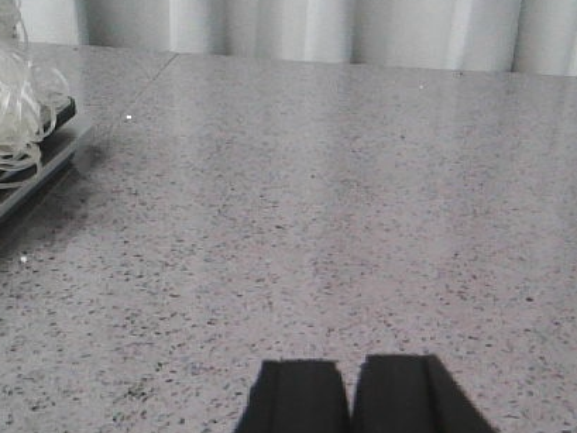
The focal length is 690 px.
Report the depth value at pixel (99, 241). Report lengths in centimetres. ~33.5 centimetres
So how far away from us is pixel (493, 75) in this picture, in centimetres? ~65.8 centimetres
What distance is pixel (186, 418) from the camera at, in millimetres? ~230 millimetres
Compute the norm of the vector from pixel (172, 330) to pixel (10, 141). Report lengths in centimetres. ~12.8 centimetres
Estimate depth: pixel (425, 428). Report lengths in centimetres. ~8.9 centimetres
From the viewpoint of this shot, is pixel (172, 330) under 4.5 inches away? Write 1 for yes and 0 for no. 0
